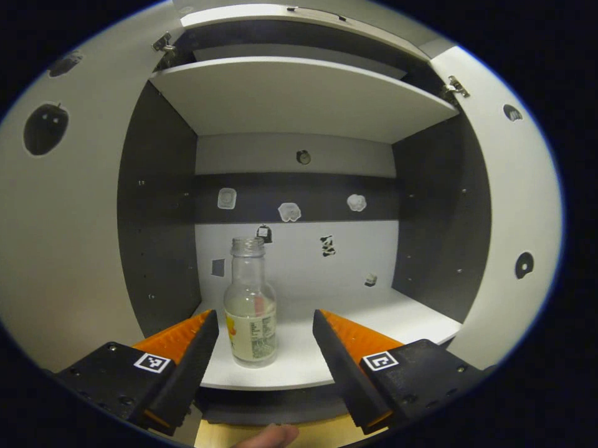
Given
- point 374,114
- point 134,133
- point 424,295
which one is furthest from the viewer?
point 424,295

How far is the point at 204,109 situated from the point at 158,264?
28.7 centimetres

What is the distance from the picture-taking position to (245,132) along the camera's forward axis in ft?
1.227

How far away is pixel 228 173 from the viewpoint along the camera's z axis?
371 mm

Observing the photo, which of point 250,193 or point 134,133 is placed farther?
point 250,193

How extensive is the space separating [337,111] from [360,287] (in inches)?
16.72

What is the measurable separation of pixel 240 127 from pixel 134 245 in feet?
1.059

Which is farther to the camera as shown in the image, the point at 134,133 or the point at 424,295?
the point at 424,295

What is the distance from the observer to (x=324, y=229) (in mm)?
411

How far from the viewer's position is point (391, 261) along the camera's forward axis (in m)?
0.451

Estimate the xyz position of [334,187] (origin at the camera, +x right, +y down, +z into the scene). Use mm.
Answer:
(76, -87, 413)

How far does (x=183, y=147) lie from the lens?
28.5 cm

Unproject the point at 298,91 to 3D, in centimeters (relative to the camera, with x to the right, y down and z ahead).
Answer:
(0.9, -22.3, 23.6)

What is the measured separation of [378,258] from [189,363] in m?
0.448

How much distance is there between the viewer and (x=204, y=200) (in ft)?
1.188

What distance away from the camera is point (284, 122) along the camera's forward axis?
346mm

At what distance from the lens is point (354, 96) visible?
0.800 feet

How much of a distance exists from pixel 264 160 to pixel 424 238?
38.0 cm

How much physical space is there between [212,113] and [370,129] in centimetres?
31.9

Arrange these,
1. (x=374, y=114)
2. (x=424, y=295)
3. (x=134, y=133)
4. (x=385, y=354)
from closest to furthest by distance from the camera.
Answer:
1. (x=385, y=354)
2. (x=134, y=133)
3. (x=374, y=114)
4. (x=424, y=295)

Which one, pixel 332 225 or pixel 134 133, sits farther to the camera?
pixel 332 225

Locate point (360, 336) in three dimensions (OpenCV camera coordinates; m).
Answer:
(0.042, 0.079, 0.102)

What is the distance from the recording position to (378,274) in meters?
0.447
